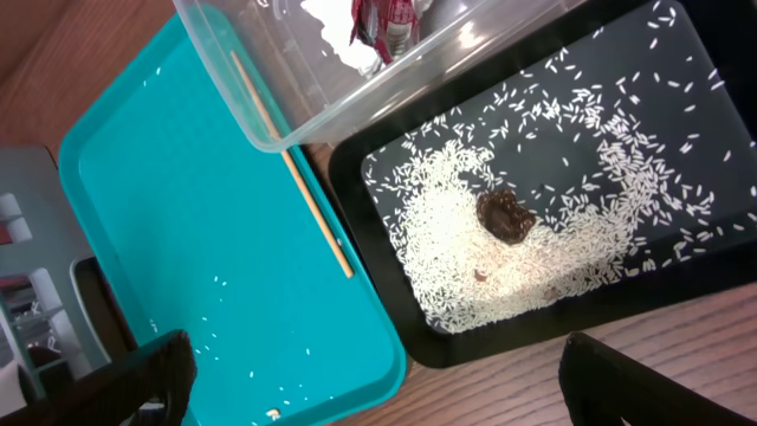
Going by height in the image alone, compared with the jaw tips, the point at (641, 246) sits higher.
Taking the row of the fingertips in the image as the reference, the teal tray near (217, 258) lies above it.
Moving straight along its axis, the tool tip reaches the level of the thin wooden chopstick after 26 cm.
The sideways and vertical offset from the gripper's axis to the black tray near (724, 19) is 21 cm to the right and 8 cm up.
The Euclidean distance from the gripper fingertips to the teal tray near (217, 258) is 35 cm.
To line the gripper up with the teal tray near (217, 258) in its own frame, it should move 17 cm to the left and 14 cm down.
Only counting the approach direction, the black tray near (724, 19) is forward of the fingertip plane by 19 cm.
